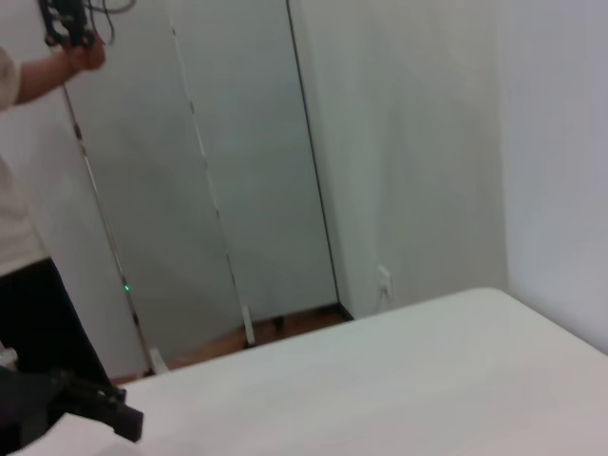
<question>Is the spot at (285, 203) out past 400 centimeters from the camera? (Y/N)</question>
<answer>N.</answer>
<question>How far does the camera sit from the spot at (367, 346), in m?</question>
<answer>Roughly 0.666 meters.</answer>
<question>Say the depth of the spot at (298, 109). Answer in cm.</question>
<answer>About 169.3 centimeters.</answer>
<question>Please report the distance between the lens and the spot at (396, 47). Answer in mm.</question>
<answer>The spot at (396, 47) sits about 1003 millimeters away.</answer>
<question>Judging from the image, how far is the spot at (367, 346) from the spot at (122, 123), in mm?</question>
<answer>I'd say 1227 millimeters.</answer>
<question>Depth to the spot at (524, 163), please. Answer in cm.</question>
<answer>Close to 60.9 centimeters.</answer>
